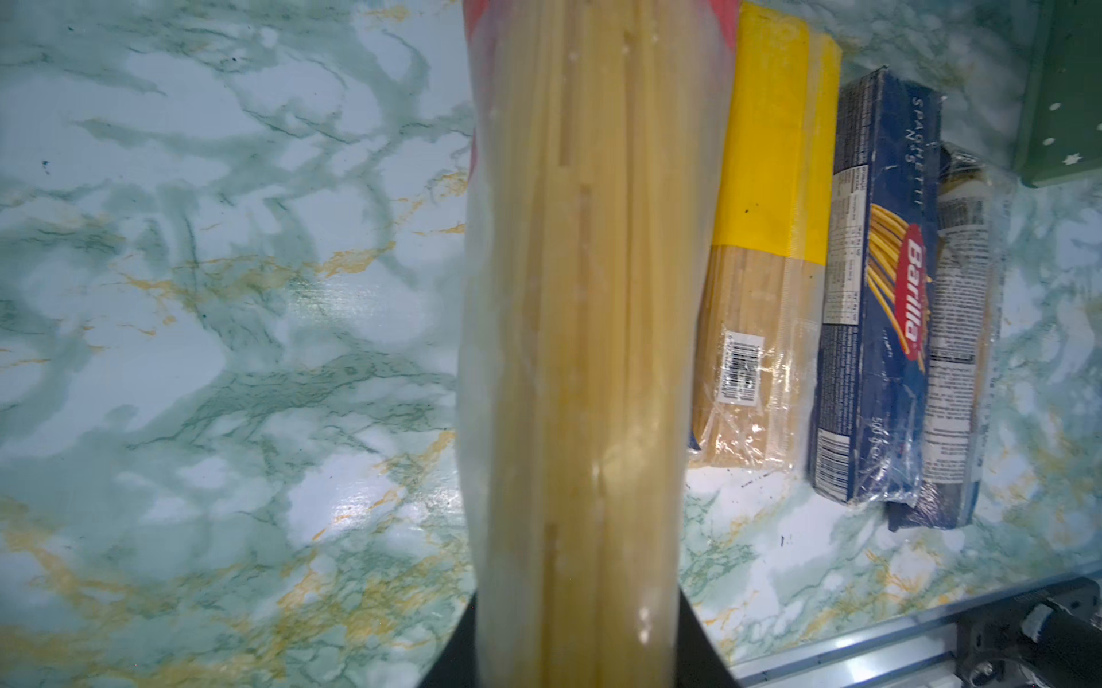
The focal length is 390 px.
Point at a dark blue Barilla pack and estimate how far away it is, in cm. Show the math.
Position in the image: (870, 395)
Opposite edges: (862, 501), (893, 74)
Apparent size = sqrt((893 - 862)**2 + (501 - 74)**2) = 428 px
Actual size ~ 26.5 cm
Distance = focal length * actual size / apparent size = 390 * 26.5 / 428 = 24.1 cm
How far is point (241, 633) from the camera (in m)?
0.180
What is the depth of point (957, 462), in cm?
28.7
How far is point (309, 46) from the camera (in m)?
0.183
